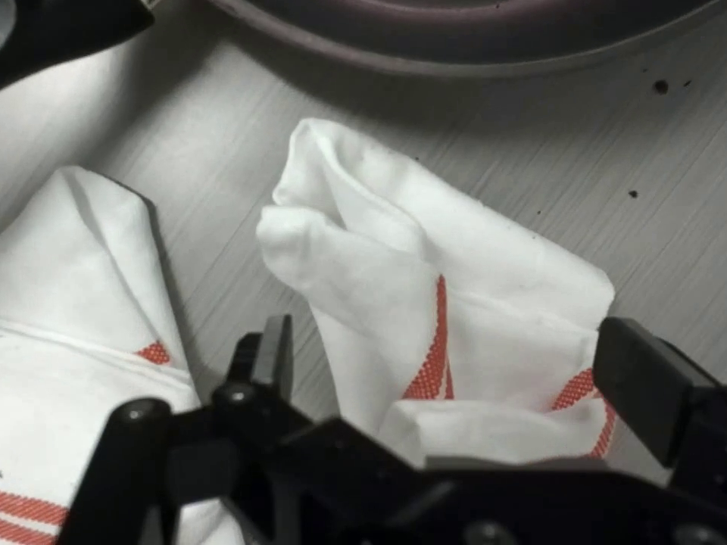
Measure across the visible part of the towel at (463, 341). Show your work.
True size ~ 13.4 cm
Edge pixels: (259, 221), (612, 429)
Size in the image = sqrt((612 - 259)**2 + (429 - 221)**2) = 410 px
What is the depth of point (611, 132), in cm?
23.3
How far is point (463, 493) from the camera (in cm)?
7.9
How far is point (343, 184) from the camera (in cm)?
18.1
